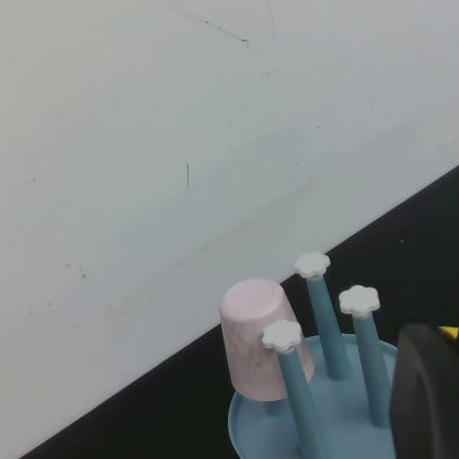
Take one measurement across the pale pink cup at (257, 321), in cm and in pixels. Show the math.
Actual size ~ 10.4 cm
Opposite edges: (257, 279), (257, 400)
Apparent size = 400 - 279 = 121 px
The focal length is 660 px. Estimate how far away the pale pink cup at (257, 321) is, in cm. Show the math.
Depth = focal length * actual size / apparent size = 660 * 10.4 / 121 = 56.7 cm
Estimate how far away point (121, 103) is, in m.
0.636
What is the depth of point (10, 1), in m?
0.556
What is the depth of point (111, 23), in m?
0.608
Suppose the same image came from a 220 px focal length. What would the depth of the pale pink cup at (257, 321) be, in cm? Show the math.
Depth = focal length * actual size / apparent size = 220 * 10.4 / 121 = 18.9 cm
